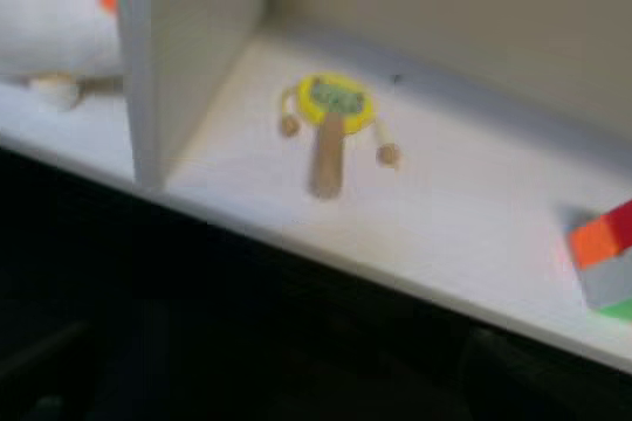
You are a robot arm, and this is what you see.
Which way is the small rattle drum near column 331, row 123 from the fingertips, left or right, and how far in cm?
Best guess: 2.8 cm to the right.

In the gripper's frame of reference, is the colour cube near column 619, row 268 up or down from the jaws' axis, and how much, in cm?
You'd move 4.5 cm down.

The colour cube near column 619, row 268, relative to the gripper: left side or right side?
right

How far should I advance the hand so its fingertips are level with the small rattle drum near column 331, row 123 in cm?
15.8 cm in the pointing direction.

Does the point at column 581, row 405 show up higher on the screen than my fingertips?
No.

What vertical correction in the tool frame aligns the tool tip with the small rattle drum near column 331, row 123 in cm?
1.2 cm up.

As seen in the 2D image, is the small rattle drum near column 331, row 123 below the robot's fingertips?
No.

